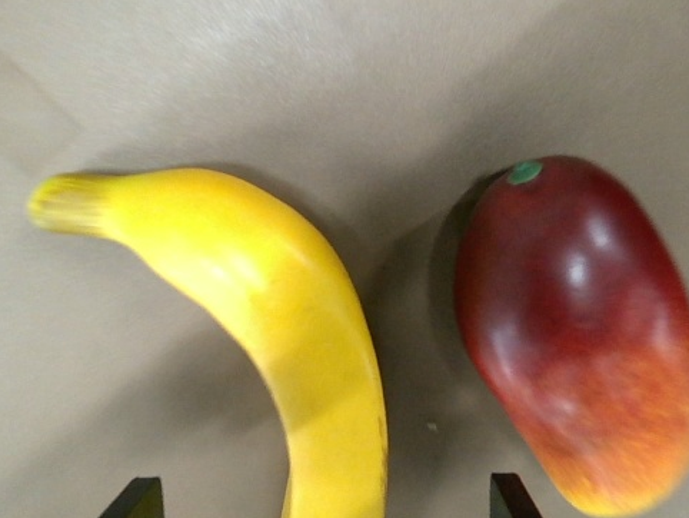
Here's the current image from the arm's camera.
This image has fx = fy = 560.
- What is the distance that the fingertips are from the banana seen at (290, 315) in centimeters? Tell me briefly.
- Around 5.3 centimetres to the banana seen at (290, 315).
